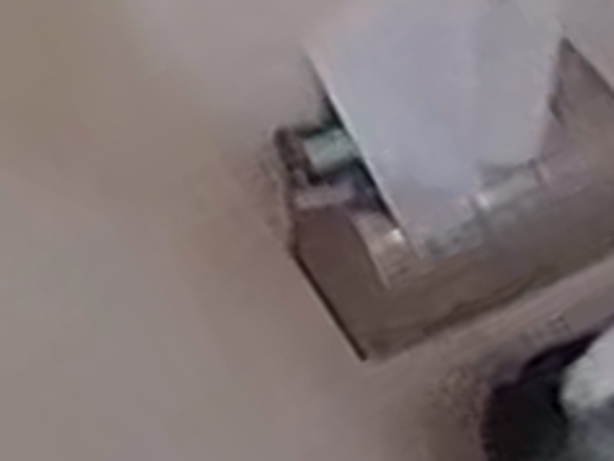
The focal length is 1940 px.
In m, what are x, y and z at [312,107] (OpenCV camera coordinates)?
(0.003, -0.074, 1.180)

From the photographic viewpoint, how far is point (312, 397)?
152.1cm

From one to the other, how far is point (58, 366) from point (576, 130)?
445 mm

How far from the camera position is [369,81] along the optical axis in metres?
1.16

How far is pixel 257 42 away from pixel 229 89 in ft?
0.14

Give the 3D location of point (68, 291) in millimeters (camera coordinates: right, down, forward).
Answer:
(-174, 44, 1416)

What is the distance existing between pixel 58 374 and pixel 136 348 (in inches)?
2.47

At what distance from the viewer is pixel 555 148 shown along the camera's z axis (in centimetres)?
121.5

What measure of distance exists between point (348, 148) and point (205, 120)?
10.2cm

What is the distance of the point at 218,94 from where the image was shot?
120.6 cm

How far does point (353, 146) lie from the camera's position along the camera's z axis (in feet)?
3.86

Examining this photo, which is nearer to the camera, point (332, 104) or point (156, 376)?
point (332, 104)

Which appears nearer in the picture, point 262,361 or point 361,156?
point 361,156

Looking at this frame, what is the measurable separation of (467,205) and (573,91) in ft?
0.34

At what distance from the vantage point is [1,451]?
1.45 meters

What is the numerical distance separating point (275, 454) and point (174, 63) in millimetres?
436

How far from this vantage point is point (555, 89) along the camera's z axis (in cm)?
117.1

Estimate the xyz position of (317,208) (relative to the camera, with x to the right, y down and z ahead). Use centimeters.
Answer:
(0.6, -1.3, 118.8)

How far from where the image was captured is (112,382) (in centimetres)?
146.4

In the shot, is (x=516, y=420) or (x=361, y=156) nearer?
(x=361, y=156)

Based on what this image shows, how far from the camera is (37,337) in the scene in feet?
4.66
